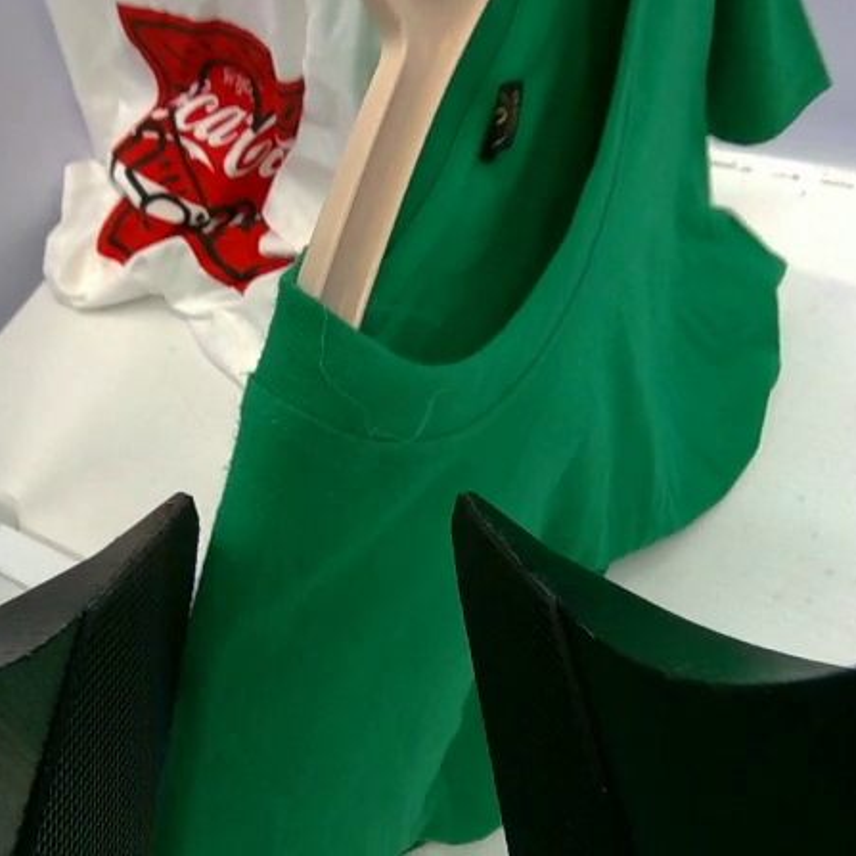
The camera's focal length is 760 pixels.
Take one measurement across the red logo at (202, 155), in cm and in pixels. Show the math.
Physical size ≈ 16.5 cm
Edges: (194, 253), (214, 22)
Apparent size = √((214 - 194)² + (253 - 22)²) = 232 px
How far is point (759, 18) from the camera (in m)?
0.273
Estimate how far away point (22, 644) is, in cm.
7.9
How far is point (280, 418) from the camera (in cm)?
13.4
